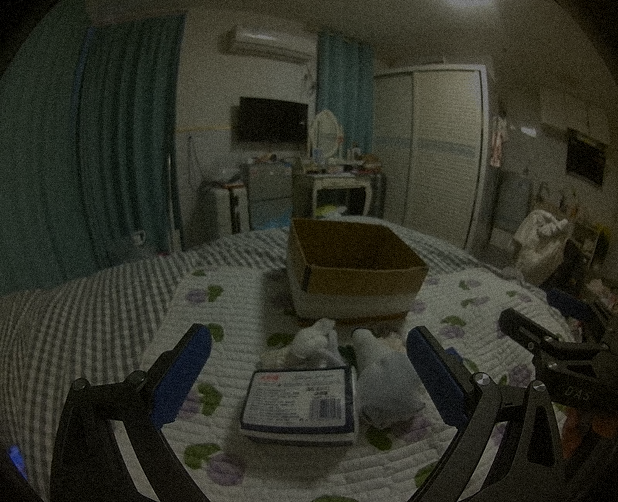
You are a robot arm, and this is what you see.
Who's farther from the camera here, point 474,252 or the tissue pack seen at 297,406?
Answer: Point 474,252.
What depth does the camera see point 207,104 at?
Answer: About 1.60 metres.
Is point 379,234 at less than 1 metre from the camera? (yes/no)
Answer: Yes.
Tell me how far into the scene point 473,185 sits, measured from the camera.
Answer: About 1.77 metres.
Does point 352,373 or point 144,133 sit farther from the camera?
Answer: Point 144,133.
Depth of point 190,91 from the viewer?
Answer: About 1.47 metres.
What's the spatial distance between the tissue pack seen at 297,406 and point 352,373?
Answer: About 0.06 metres.
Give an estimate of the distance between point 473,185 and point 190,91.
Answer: About 2.68 metres.
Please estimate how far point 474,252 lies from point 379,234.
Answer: About 2.26 metres.
